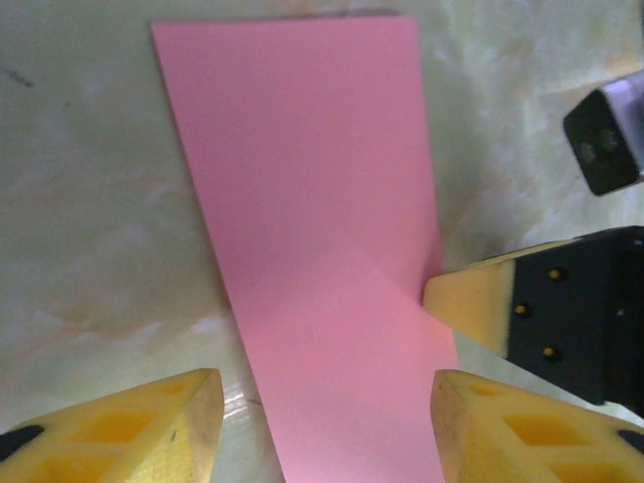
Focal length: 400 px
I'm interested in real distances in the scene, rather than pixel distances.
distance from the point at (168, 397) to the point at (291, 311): 66 mm.
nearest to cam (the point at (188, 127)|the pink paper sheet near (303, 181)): The point at (188, 127).
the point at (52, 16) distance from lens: 95 mm.
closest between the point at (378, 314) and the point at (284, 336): The point at (284, 336).
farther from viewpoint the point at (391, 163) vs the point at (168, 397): The point at (391, 163).
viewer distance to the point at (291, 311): 138 mm.
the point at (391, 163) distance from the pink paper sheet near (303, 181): 42 mm.
